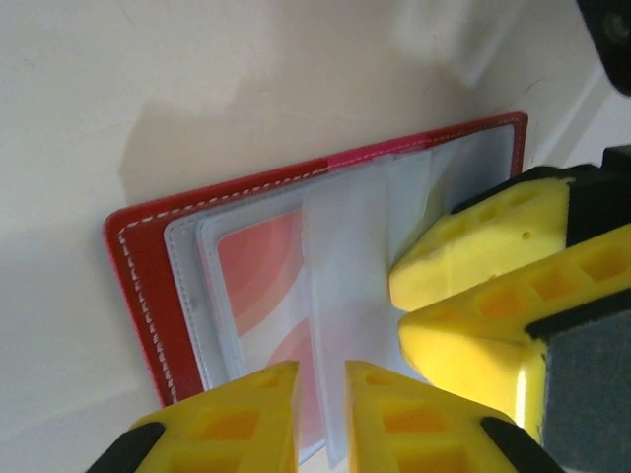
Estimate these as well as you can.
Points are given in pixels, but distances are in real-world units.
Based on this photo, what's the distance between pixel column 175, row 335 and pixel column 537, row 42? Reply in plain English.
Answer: The distance separating pixel column 175, row 335 and pixel column 537, row 42 is roughly 17 centimeters.
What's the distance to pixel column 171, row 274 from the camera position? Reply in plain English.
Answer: In camera coordinates, pixel column 171, row 274 has a depth of 9 centimeters.
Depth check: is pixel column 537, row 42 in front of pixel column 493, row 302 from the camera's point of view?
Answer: nope
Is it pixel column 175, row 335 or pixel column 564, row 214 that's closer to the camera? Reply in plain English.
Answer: Checking pixel column 175, row 335 against pixel column 564, row 214, the one with less depth is pixel column 175, row 335.
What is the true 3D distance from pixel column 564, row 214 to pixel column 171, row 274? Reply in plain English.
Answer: The straight-line distance between pixel column 564, row 214 and pixel column 171, row 274 is 12 centimeters.
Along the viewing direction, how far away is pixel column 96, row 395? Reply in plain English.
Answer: From the viewpoint of this photo, pixel column 96, row 395 is 9 centimeters away.
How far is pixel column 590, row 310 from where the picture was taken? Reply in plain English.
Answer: Pixel column 590, row 310 is at a depth of 8 centimeters.
